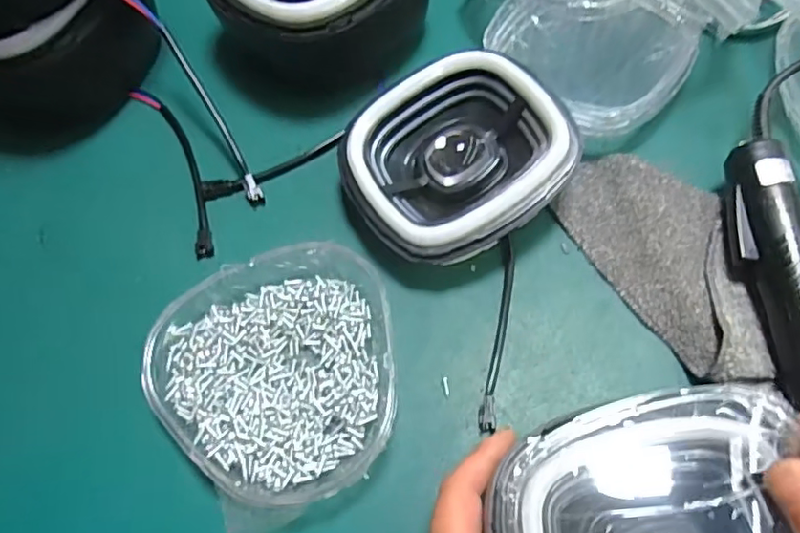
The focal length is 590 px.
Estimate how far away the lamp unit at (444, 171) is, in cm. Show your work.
Opposite edges: (366, 225), (553, 95)
True size ≈ 14.7 cm
Size in the image = sqrt((553 - 366)^2 + (225 - 95)^2) = 228 px
Distance from the camera = focal length * true size / size in the image = 590 * 14.7 / 228 = 38.0 cm
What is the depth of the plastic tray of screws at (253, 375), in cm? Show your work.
Opposite edges: (269, 251), (268, 507)
True size ≈ 14.8 cm
Size in the image = sqrt((269 - 268)^2 + (507 - 251)^2) = 256 px
Distance from the camera = focal length * true size / size in the image = 590 * 14.8 / 256 = 34.1 cm
